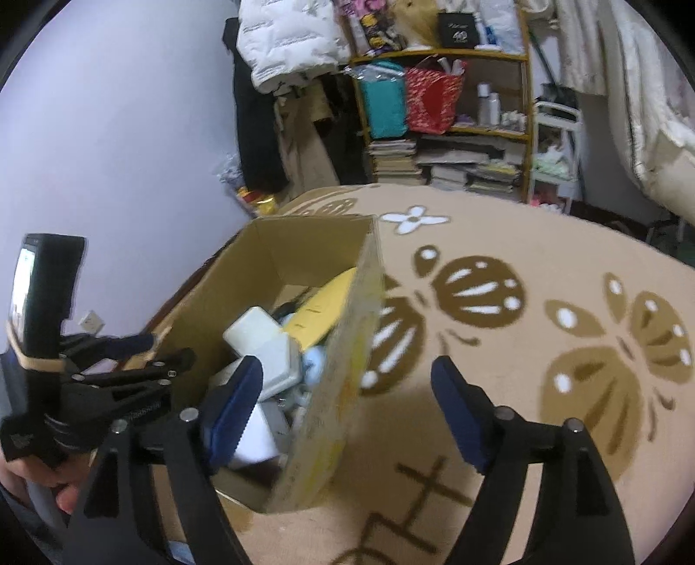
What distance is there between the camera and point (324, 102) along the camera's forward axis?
93.3cm

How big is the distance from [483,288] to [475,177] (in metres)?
0.91

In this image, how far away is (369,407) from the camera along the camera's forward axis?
228mm

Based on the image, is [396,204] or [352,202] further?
[352,202]

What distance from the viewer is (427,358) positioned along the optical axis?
249 millimetres

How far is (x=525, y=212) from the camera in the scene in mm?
383

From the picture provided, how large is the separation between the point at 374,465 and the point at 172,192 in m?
1.18

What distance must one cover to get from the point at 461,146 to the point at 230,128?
1034mm

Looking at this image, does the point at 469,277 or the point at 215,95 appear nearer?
the point at 469,277

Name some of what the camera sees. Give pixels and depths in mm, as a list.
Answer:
- cluttered bookshelf (448, 131): 837 mm

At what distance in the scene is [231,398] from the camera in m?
0.08

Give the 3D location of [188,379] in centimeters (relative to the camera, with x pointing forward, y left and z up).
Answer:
(20.8, 14.8, -8.5)

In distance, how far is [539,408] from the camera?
0.18 m

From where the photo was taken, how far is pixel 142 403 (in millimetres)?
102

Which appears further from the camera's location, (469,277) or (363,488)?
(469,277)

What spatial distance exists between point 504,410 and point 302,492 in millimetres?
128

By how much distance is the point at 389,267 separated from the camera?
0.34 meters

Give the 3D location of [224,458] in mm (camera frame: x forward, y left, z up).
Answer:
(66, 39, -54)
